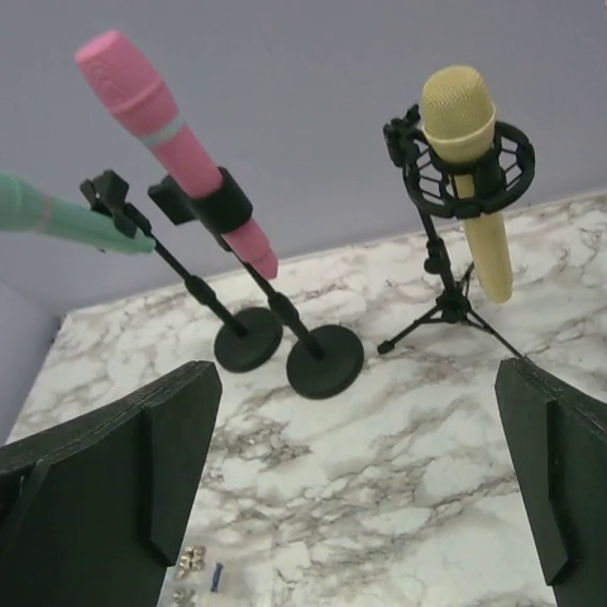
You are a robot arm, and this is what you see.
In a vertically flipped version of this photo, is the teal microphone at [3, 202] on the right or left?
Left.
If the teal microphone at [3, 202] and the pink microphone at [129, 87] traded places, would the pink microphone at [129, 87] then be on the right or left of the teal microphone at [3, 202] in the photo?
Left.
Where should a robot be, left or right of the pink microphone at [129, 87], to pull it away from the side edge of the picture it's nearest?
Right.
